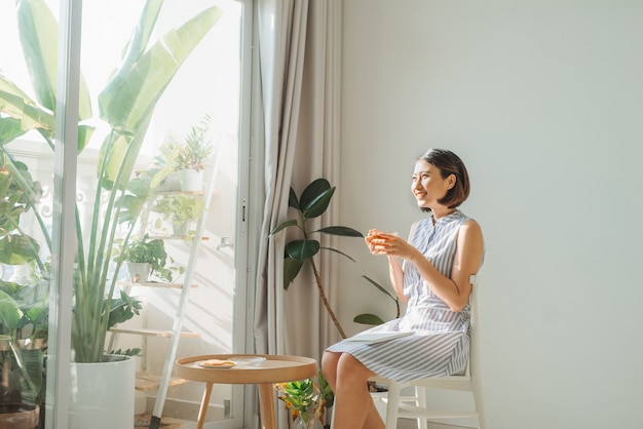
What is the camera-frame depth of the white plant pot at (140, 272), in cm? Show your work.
Edge pixels: (127, 267), (151, 267)
Actual span parallel to the image plane ~ 10.2 cm
Apparent span = 151 - 127 = 24 px
Focal length ~ 730 px
Distance from the camera = focal length * actual span / apparent span = 730 * 10.2 / 24 = 310.2 cm
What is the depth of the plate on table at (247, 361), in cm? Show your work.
Edge pixels: (227, 359), (266, 359)
Actual span parallel to the image plane ~ 13.5 cm
Apparent span = 266 - 227 = 39 px
Distance from the camera = focal length * actual span / apparent span = 730 * 13.5 / 39 = 252.7 cm
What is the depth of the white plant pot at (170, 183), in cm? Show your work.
Edge pixels: (157, 186), (180, 186)
Actual span parallel to the image plane ~ 10.4 cm
Apparent span = 180 - 157 = 23 px
Distance from the camera = focal length * actual span / apparent span = 730 * 10.4 / 23 = 330.1 cm
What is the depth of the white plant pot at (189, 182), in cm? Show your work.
Edge pixels: (179, 180), (203, 180)
Actual span parallel to the image plane ~ 11.2 cm
Apparent span = 203 - 179 = 24 px
Distance from the camera = focal length * actual span / apparent span = 730 * 11.2 / 24 = 340.7 cm
